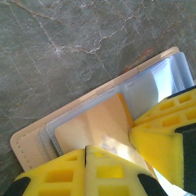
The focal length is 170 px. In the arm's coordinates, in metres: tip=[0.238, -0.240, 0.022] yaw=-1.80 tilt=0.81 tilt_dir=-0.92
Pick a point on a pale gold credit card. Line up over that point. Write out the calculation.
Pale gold credit card: pixel (93, 126)
Going straight down, the gripper lands at: (77, 151)
Offset right in the image ≈ 0.009 m
Offset up in the image ≈ 0.015 m
Image right, in the arm's axes = (cos(yaw), sin(yaw)) = (cos(-1.80), sin(-1.80)) = (-0.227, -0.974)
Image up, in the arm's axes = (-sin(yaw), cos(yaw)) = (0.974, -0.227)
Move = offset right * image right + offset up * image up = 0.009 * (-0.227, -0.974) + 0.015 * (0.974, -0.227) = (0.013, -0.012) m
Target = tip + move = (0.238, -0.240) + (0.013, -0.012) = (0.251, -0.252) m
Distance to move = sqrt(0.013^2 + (-0.012)^2) = 0.018 m
Lined up to begin with (within 0.02 m)? 0.018 < 0.02, so yes
